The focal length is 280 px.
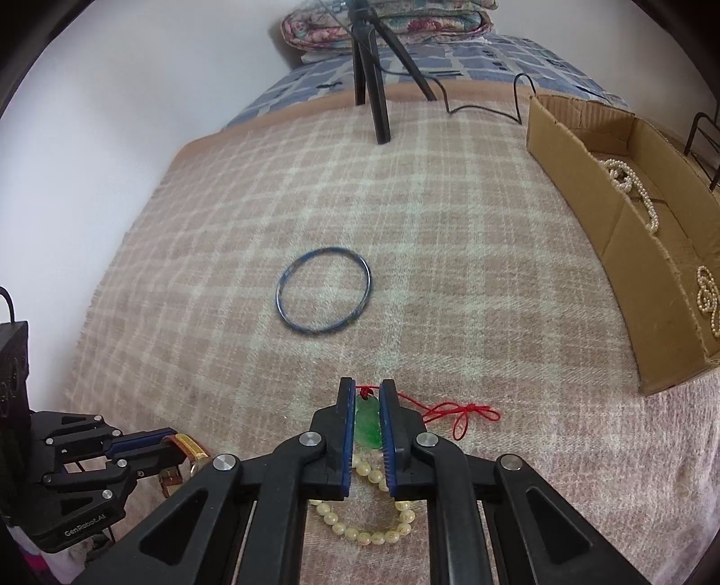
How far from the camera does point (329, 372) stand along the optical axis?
0.530ft

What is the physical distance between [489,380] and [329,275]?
126mm

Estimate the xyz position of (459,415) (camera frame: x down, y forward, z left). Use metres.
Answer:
(0.054, 0.132, -0.051)

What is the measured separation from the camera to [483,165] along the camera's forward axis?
20.8 centimetres

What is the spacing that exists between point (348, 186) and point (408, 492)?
238 millimetres

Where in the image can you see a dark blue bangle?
(324, 290)

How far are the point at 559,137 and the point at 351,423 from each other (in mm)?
232

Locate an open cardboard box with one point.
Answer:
[594,216]

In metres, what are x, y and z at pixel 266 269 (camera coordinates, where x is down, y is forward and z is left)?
(-0.036, 0.216, 0.078)

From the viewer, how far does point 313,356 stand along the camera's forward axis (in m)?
0.169

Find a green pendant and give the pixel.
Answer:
(367, 425)

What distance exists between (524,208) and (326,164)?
201 millimetres

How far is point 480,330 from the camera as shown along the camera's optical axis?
0.148m

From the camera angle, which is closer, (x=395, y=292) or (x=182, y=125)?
(x=395, y=292)

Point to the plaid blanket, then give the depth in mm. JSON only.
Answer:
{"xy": [405, 225], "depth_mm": 198}

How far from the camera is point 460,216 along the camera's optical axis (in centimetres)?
18.8

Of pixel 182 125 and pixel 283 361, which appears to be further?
pixel 182 125

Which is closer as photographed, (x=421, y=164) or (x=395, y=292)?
(x=395, y=292)

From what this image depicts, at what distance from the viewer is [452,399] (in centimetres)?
13.7

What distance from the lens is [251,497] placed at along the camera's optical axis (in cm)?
6.1

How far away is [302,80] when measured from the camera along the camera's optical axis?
0.584m

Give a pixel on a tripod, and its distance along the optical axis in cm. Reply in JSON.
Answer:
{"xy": [374, 81], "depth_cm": 22.6}

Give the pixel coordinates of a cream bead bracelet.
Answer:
[365, 536]
